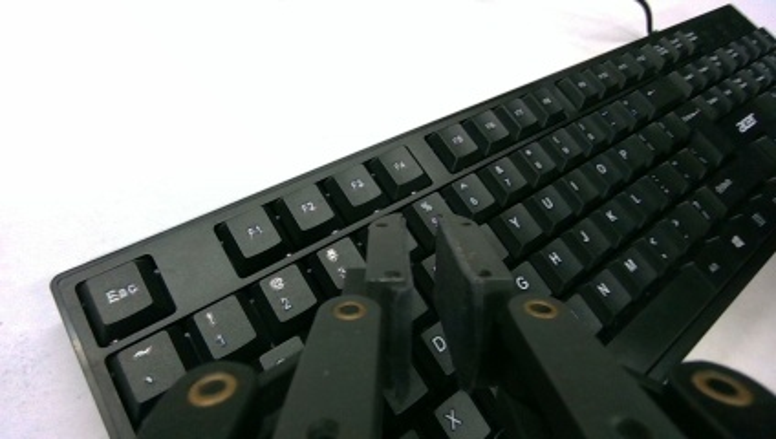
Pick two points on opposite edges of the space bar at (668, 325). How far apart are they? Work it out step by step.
Real span ~ 1.5 cm
Opposite edges: (648, 305), (680, 336)
Apparent span = sqrt((680 - 648)**2 + (336 - 305)**2) = 45 px
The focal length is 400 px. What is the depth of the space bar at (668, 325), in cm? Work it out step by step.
Depth = focal length * real span / apparent span = 400 * 1.5 / 45 = 13.3 cm
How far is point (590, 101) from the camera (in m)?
0.190
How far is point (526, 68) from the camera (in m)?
0.226
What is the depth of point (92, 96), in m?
0.152
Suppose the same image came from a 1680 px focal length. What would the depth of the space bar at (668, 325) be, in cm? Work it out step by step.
Depth = focal length * real span / apparent span = 1680 * 1.5 / 45 = 56.0 cm
